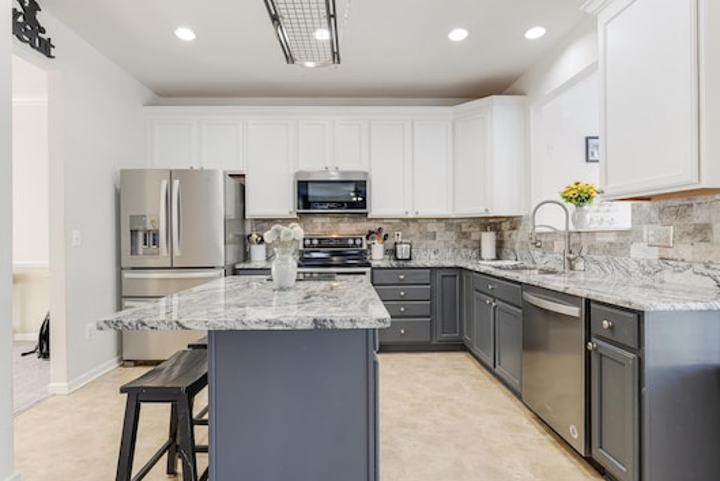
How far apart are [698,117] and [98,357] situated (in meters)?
4.28

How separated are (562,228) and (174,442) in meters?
3.42

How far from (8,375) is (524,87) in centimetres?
454

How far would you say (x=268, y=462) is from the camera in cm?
154

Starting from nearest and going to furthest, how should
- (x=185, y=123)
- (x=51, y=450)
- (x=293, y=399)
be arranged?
1. (x=293, y=399)
2. (x=51, y=450)
3. (x=185, y=123)

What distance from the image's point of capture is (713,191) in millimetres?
2006

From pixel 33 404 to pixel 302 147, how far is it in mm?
3124

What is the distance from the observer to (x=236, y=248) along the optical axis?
4346mm

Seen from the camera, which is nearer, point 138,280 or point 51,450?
point 51,450

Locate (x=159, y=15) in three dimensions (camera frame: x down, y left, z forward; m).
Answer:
(-1.58, 1.41, 3.06)

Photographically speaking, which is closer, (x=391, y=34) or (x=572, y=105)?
(x=391, y=34)

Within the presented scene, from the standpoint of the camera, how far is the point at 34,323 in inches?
186

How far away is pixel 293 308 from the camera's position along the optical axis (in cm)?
157

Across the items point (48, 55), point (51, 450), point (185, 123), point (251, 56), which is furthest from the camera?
point (185, 123)

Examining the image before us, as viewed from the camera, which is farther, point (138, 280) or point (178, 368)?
point (138, 280)

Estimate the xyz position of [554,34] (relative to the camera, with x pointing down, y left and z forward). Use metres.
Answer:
(-1.60, -1.52, 3.45)

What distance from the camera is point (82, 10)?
9.82ft

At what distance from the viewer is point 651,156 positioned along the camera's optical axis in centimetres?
211

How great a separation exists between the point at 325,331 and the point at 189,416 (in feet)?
1.83

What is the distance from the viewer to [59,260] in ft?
10.4

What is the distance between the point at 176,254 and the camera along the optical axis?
3849mm

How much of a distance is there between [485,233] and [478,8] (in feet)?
7.57

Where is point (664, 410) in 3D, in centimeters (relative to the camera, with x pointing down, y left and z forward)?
(67, -119, 172)
